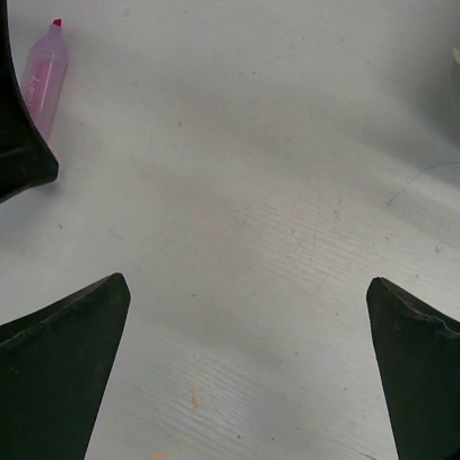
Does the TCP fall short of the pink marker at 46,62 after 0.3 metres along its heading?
No

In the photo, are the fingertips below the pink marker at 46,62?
Yes

